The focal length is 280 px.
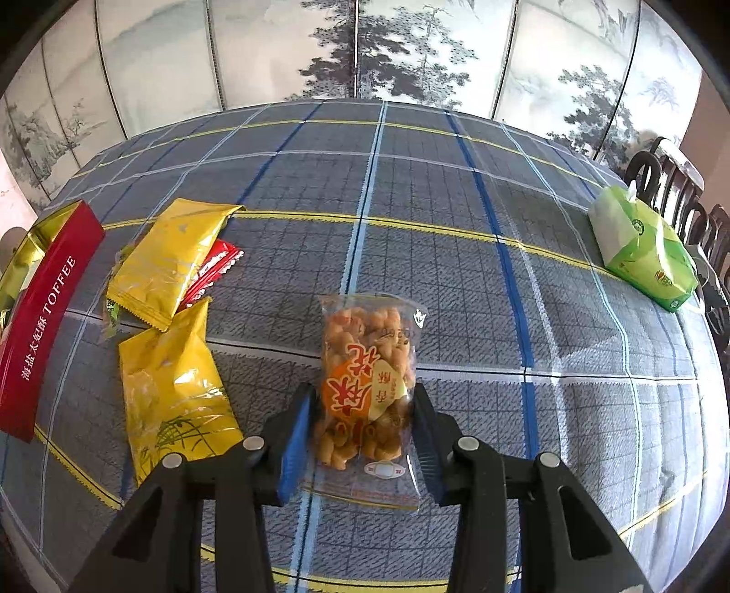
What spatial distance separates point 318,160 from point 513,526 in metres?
0.32

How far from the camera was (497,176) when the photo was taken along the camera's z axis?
24.4 centimetres

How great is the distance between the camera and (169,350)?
114mm

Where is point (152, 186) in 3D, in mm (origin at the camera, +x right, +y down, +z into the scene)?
(-243, -151, 236)

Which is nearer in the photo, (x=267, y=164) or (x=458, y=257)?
(x=458, y=257)

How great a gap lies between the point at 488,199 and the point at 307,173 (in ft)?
0.54

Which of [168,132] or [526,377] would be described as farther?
[168,132]

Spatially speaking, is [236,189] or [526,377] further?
[236,189]

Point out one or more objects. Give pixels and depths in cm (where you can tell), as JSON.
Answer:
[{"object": "green tissue pack", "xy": [643, 247]}, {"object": "painted folding screen", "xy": [365, 50]}, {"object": "red packet", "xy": [215, 269], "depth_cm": 15.6}]

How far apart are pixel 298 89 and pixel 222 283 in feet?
2.93

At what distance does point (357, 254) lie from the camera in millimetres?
174

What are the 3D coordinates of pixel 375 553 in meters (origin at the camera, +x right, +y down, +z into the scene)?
(0.007, 0.101, 0.088)

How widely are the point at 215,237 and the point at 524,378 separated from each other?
7.69 inches

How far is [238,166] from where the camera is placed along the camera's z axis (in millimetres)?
241

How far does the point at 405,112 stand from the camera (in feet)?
1.12

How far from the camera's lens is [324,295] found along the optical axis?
0.513 feet

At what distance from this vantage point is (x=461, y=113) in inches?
14.49

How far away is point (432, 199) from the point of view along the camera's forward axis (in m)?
0.21
